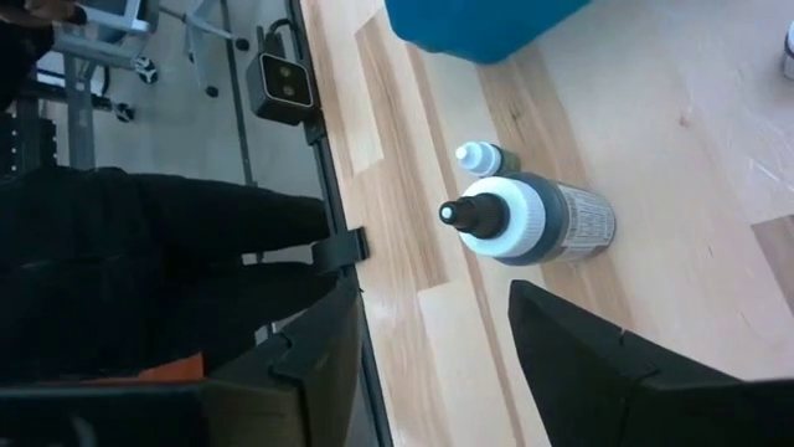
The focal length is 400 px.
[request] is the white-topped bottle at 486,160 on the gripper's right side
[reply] Yes.
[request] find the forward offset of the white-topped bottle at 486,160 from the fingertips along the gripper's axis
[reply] Estimated 109 millimetres.
